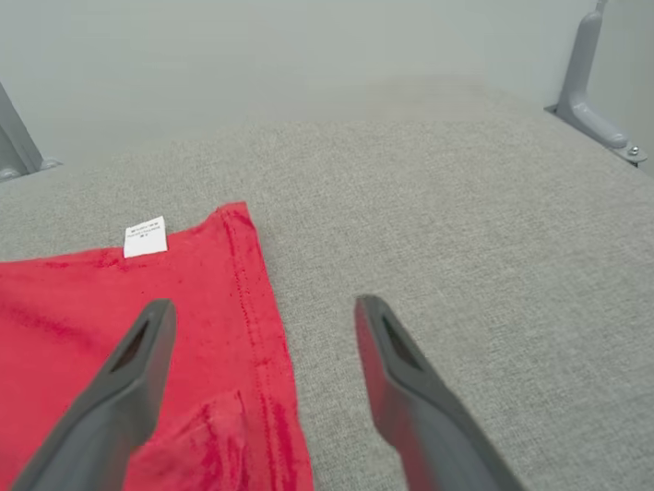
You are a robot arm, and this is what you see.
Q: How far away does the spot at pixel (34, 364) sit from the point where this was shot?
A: about 210 millimetres
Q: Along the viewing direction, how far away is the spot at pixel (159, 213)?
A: about 305 millimetres
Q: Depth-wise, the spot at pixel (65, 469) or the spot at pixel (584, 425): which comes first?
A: the spot at pixel (65, 469)
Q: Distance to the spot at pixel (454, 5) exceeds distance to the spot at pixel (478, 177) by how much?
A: about 438 millimetres
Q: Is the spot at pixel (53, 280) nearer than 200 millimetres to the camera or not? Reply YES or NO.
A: NO
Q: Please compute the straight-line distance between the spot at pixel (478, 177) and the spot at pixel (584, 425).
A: about 173 millimetres
